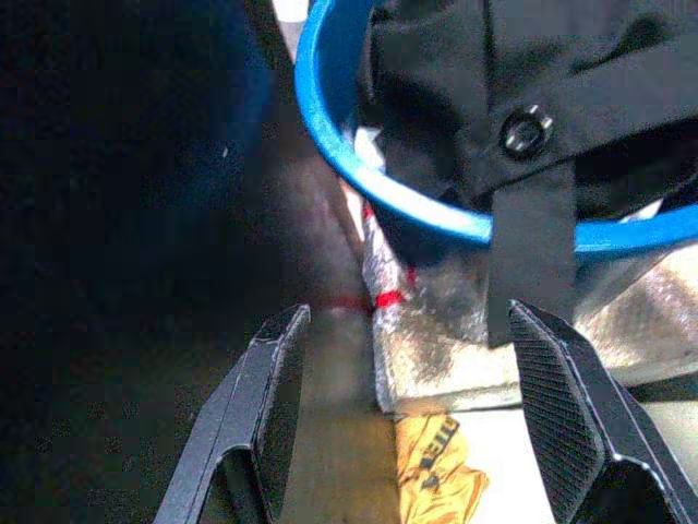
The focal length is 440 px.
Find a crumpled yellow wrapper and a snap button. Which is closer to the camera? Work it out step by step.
Crumpled yellow wrapper: pixel (441, 474), depth ≈ 61.9 cm
Snap button: pixel (526, 132), depth ≈ 19.1 cm
Compare the depths: 19.1 < 61.9
Closer: snap button
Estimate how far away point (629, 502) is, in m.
0.068
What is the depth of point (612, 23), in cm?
18.7
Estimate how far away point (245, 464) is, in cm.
7.0
